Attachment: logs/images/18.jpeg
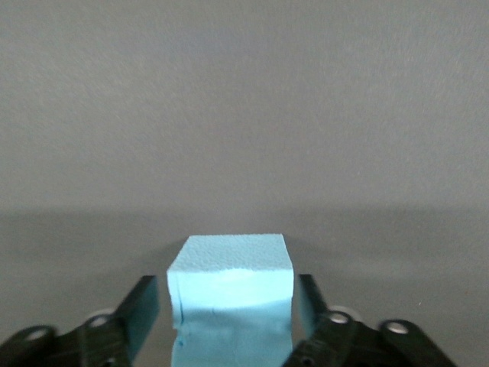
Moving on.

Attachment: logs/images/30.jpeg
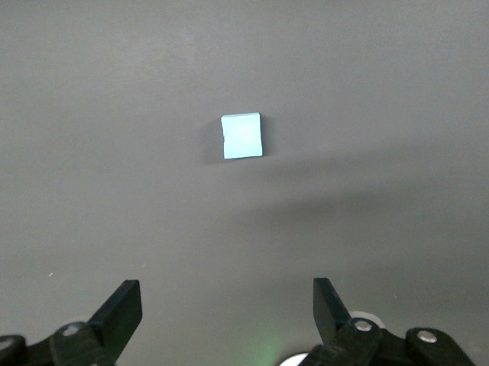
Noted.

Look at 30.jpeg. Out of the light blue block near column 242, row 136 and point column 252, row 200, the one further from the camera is point column 252, row 200.
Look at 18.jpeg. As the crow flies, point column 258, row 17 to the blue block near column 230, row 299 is 6.1 in.
